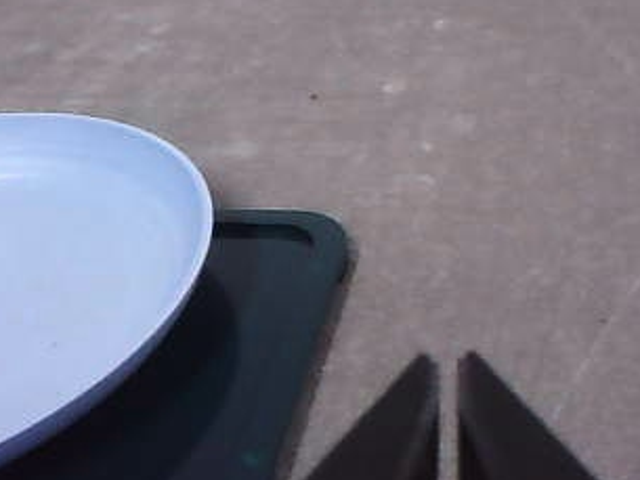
1. Any idea how far the spot at 97,51 is from the spot at 630,223, in millimetres? Roughly is fine. Answer in JSON.
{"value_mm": 319}
2. Any idea how far the spot at 82,265 is from the spot at 99,19, in millimetres? Roughly is fine. Answer in JSON.
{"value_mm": 265}
3. Any idea how far the spot at 139,476 is from the spot at 303,53, in millimetres? Roughly is fine. Answer in JSON.
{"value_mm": 288}
